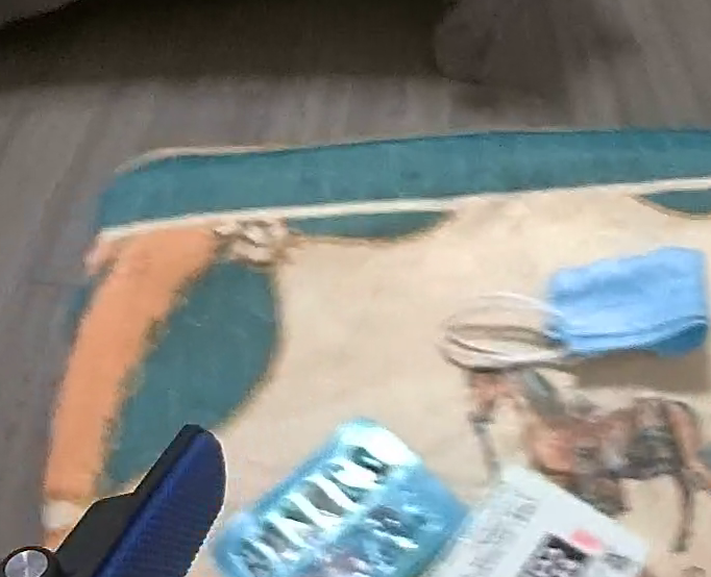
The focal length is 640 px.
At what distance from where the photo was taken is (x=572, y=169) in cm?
35.2

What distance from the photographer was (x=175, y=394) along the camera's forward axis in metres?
0.306

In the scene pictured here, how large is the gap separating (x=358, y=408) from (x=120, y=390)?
0.121m

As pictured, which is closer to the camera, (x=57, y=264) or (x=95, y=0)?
(x=57, y=264)

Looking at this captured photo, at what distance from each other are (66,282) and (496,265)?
0.505 meters

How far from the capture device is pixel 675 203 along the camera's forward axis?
335 mm

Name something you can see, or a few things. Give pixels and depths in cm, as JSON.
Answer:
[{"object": "blue face mask", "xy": [632, 298], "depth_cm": 28.3}, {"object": "blue blister pack", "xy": [333, 537], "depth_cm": 25.4}]

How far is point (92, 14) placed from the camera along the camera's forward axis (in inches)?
37.40

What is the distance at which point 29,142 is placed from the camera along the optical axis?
0.785 metres

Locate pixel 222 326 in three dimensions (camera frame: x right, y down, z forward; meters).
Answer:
(-0.068, 0.020, 0.324)

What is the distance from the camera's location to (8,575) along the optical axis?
7.2 cm

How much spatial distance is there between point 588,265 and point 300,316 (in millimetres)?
146

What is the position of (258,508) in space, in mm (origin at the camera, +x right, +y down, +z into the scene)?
(-45, 95, 266)

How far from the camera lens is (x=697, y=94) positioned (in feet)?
2.413

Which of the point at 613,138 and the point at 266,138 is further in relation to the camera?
the point at 266,138

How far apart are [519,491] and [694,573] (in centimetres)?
9.1

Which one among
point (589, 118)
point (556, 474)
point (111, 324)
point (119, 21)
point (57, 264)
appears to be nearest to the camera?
point (556, 474)

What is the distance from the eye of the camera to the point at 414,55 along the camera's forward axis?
0.807 m
